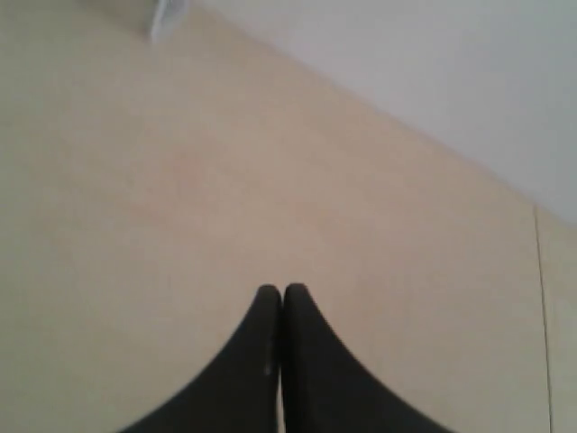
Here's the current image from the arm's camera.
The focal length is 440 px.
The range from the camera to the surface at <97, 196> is 0.38 m.
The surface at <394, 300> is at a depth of 0.46 m.
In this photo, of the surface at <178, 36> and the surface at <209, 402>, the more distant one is the surface at <178, 36>.
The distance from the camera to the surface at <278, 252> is 0.43 m.
